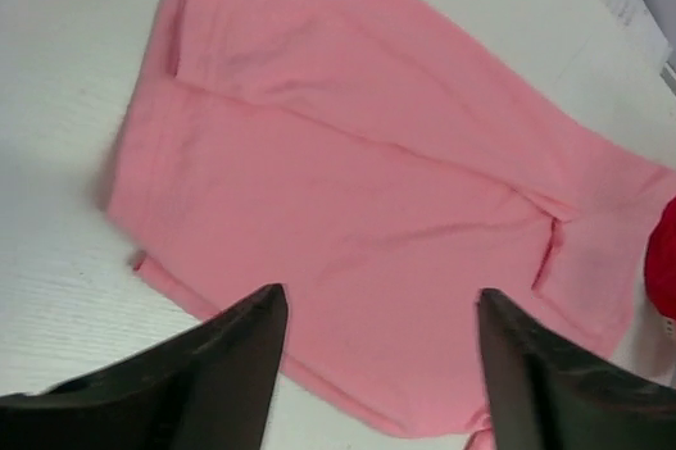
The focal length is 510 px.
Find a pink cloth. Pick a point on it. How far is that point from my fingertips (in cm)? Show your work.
Where the fingertips would meet: pixel (380, 298), depth ≈ 14.9 cm
Pink cloth: pixel (326, 141), depth ≈ 32.6 cm
Ahead = object depth - fingertip depth = 32.6 - 14.9 = 17.7 cm
Right of the fingertips ≈ -4.1 cm
Down from the fingertips ≈ -8.2 cm
Distance = √(ahead² + right² + down²) = √(17.7² + (-4.1)² + (-8.2)²) = 19.9 cm
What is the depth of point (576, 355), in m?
0.093
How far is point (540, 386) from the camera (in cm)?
8.4
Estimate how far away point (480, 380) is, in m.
0.492
